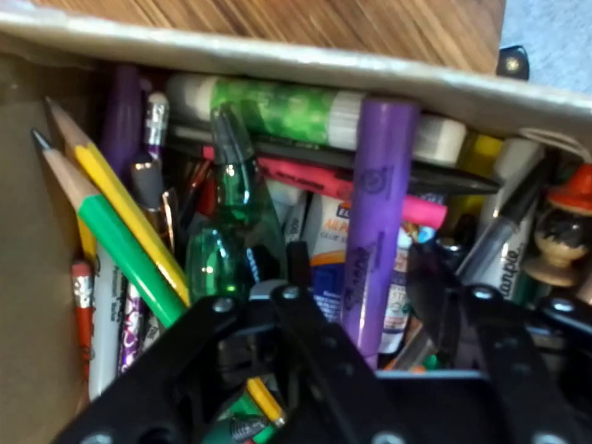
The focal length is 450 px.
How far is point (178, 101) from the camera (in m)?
0.169
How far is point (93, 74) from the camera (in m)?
0.160
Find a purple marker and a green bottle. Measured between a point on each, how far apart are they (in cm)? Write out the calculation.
Purple marker: at (385, 160), depth ≈ 14.2 cm
Green bottle: at (237, 253), depth ≈ 15.1 cm
Offset in the image plane ≈ 5.6 cm
Depth offset = 15.1 - 14.2 = 0.9 cm
Straight-line distance = √(offset in the image plane² + depth offset²) = √(5.6² + 0.9²) = 5.7 cm
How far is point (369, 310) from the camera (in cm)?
15.9
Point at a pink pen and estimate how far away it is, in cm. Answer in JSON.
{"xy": [305, 177], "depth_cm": 16.6}
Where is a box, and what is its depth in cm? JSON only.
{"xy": [2, 296], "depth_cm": 13.3}
